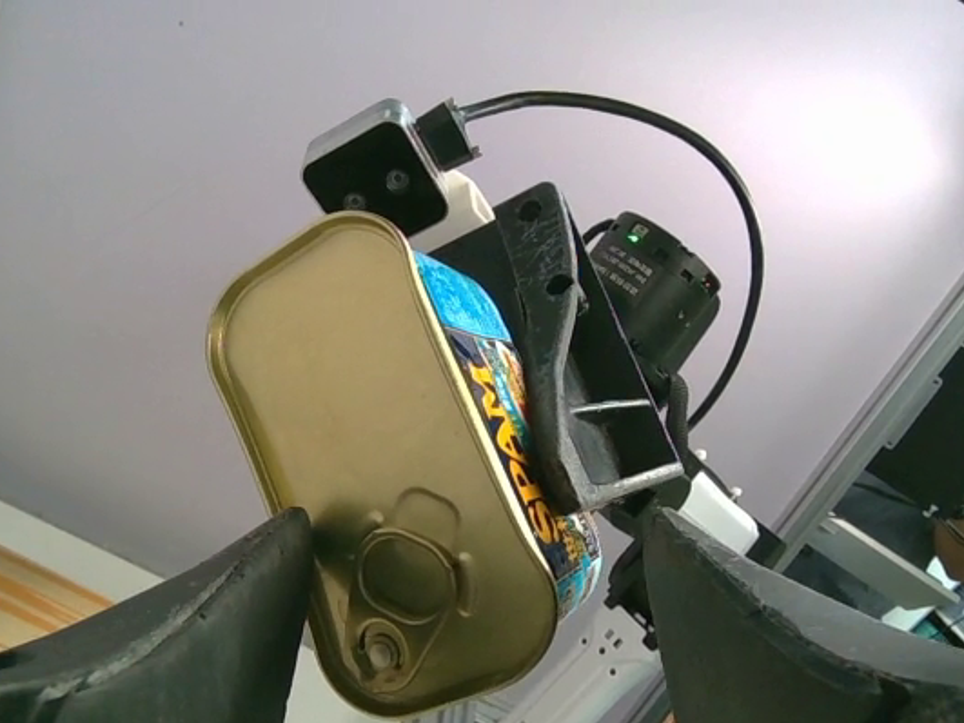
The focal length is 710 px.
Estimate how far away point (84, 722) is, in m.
0.065
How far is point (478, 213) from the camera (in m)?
0.258
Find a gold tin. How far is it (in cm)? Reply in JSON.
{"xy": [338, 376], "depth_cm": 14.7}
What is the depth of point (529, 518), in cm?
13.7
